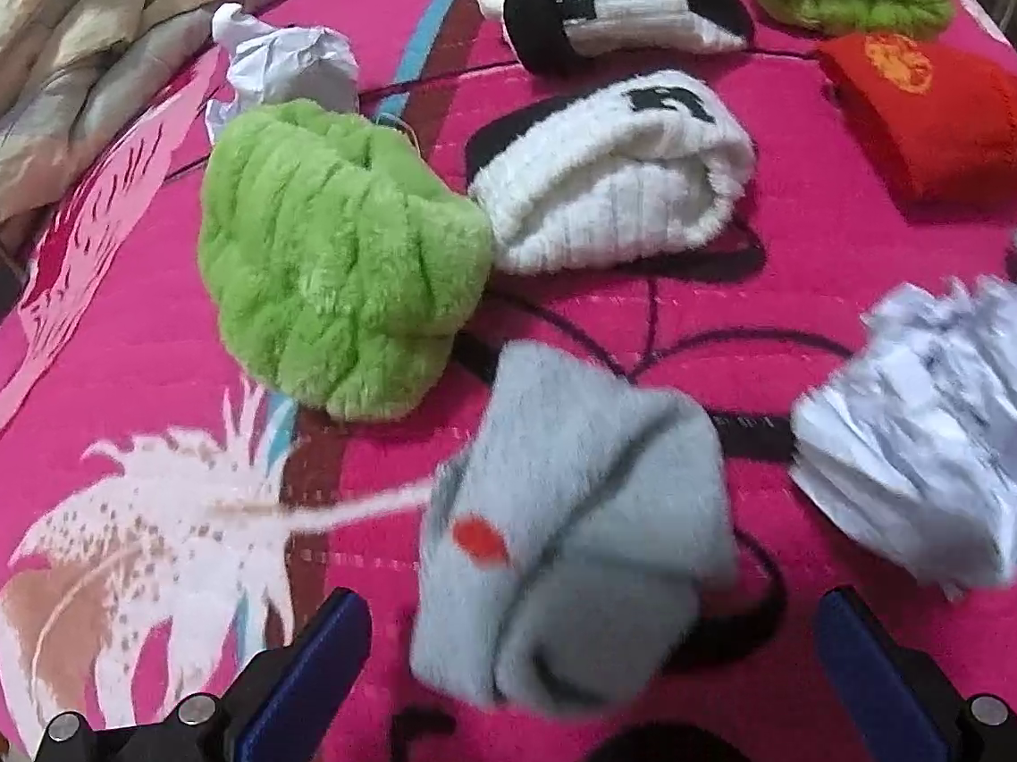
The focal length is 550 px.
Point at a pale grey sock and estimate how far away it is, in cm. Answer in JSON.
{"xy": [576, 533], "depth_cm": 9.4}
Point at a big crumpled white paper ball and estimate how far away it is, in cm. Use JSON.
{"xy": [952, 444], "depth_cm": 7.6}
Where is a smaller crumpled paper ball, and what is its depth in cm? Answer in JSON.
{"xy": [290, 64], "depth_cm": 12.7}
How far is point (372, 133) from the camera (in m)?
0.123
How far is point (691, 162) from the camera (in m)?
0.118
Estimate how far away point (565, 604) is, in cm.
9.0
